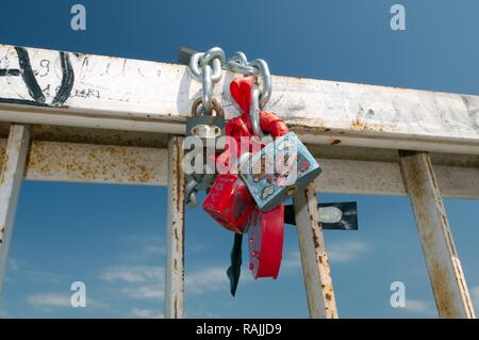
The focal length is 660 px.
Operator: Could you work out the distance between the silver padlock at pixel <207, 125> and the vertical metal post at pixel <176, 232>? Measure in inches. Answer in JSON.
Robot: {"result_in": 3.9}
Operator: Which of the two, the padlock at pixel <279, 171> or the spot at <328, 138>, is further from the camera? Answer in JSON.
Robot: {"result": "spot at <328, 138>"}
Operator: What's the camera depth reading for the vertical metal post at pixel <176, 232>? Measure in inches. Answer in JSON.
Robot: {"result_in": 23.2}
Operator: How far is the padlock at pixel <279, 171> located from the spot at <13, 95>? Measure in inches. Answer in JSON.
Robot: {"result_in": 9.9}
